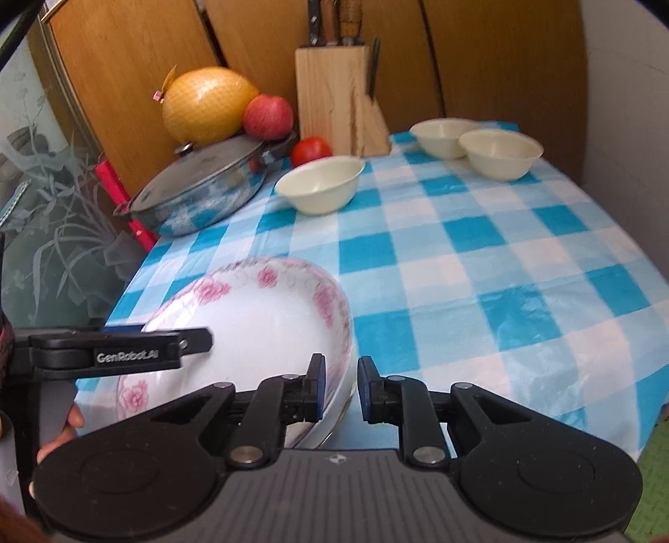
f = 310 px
Tell me if pixel <68, 296> is farther away than pixel <437, 65>.
yes
Distance of pixel <164, 531> from the lens (centimetres)? No need to be exact. Spell it out.
three centimetres
For this photo, is pixel <284, 190> or pixel <312, 488> closer to the camera?
pixel <312, 488>
what depth is pixel <563, 469> at
Use centimetres. No need to be exact. Spell it out.
four centimetres
Please tell me the depth of pixel <383, 320> as seen from the camera. Use centimetres. No need to be exact. Spell it out.
twenty-four centimetres
